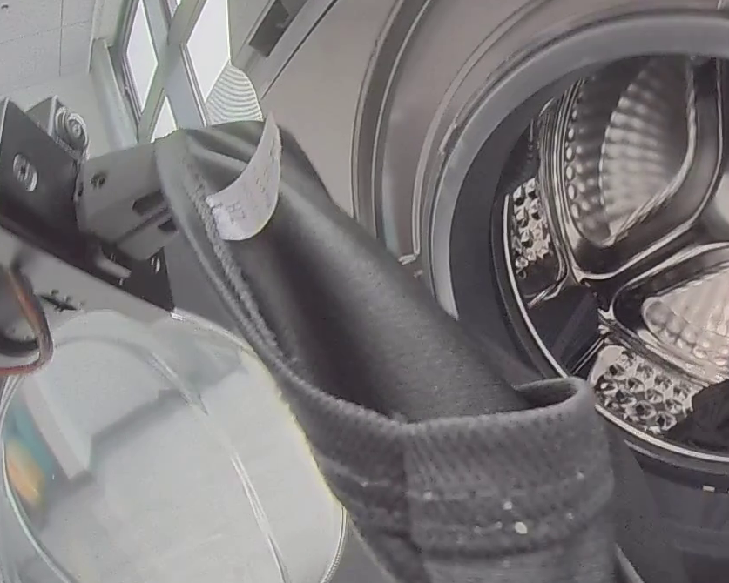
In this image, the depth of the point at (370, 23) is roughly 25.4cm.
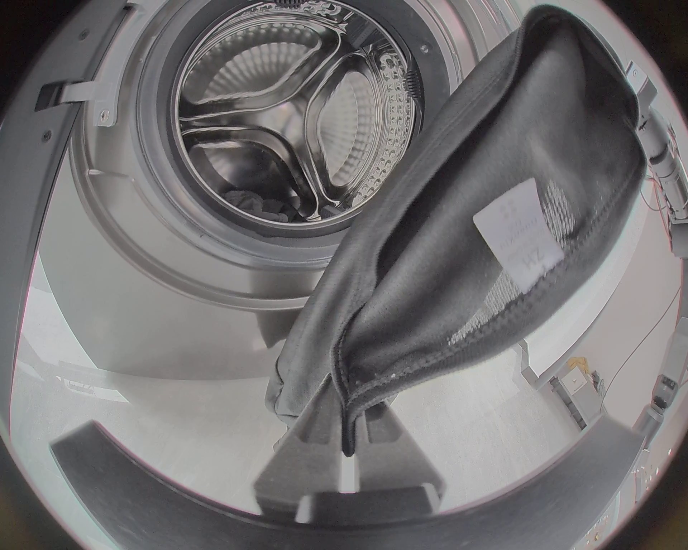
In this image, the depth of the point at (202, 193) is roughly 16.0cm.
